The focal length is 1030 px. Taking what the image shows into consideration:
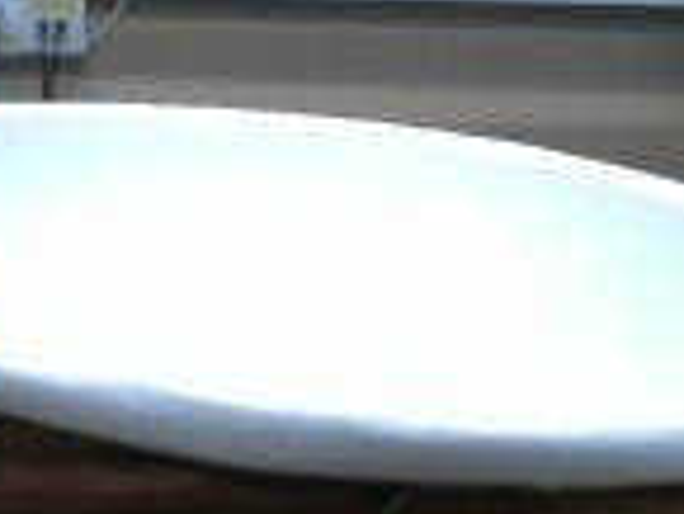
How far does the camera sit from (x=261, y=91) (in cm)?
141.8

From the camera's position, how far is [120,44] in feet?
4.44

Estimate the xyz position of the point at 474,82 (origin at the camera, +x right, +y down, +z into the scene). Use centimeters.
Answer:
(17.3, -23.7, 148.0)

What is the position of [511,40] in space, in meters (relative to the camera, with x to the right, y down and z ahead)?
(0.221, -0.291, 1.473)

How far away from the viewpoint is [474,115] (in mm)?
1497

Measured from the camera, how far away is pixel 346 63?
1432 millimetres

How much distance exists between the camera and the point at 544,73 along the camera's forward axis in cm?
150.0

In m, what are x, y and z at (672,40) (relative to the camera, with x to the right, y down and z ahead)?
(0.442, -0.294, 1.524)

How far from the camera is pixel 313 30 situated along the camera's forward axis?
140.9 centimetres

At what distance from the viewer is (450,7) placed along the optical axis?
4.721 ft

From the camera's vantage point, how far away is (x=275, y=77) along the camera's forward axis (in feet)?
4.65

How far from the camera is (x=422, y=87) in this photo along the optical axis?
1467mm
